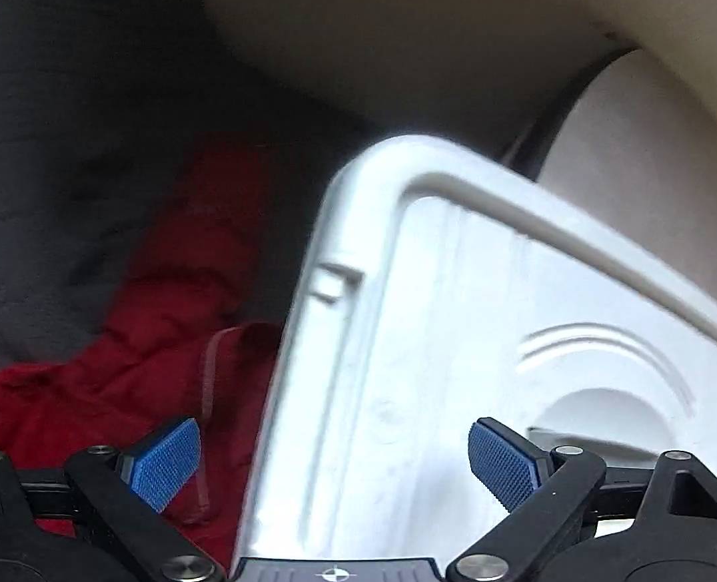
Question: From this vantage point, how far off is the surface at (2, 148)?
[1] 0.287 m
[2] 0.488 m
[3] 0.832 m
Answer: 1

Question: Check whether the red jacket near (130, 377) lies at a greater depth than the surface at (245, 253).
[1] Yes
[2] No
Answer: 2

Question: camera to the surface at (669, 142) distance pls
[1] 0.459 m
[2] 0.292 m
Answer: 2

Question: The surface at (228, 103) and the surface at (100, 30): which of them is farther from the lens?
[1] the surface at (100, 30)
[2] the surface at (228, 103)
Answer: 2

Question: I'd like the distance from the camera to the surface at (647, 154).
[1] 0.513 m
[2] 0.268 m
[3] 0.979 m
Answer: 2

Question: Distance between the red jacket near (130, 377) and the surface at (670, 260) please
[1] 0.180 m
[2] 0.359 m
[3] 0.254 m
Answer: 2

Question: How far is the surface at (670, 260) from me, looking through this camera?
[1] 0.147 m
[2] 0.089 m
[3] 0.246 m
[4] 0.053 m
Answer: 3

